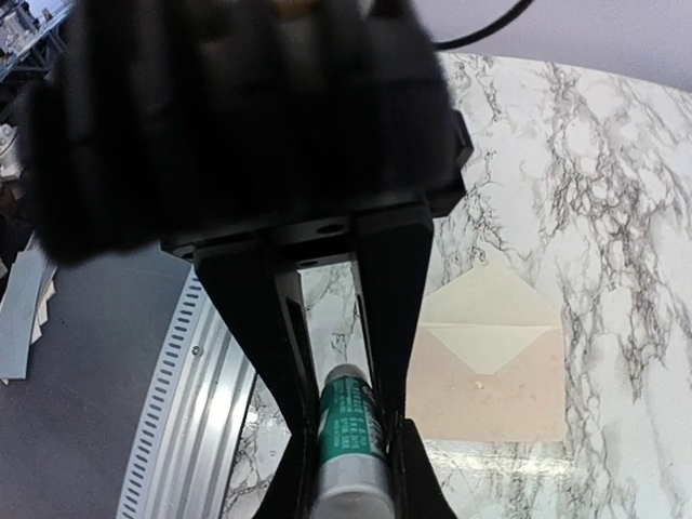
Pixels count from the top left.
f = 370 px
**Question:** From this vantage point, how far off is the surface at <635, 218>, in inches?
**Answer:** 13.9 in

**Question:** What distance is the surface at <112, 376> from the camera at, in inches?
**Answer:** 15.3 in

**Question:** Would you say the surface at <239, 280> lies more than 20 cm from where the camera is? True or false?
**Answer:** false

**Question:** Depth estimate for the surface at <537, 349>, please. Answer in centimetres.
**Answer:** 31.4 cm

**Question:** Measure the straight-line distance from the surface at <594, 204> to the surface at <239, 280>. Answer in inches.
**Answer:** 17.4 in

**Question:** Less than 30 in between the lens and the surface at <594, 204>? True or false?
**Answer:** true

